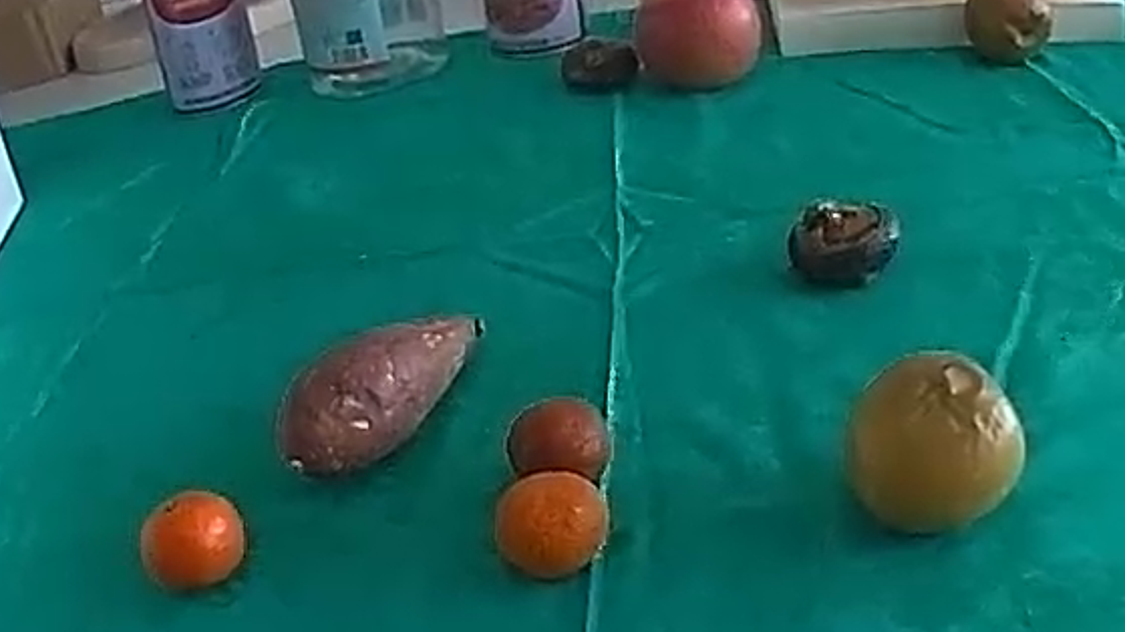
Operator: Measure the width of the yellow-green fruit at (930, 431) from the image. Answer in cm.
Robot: I'd say 5.0cm.
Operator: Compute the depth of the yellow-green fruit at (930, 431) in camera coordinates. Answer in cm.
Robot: It's 33.6cm away.
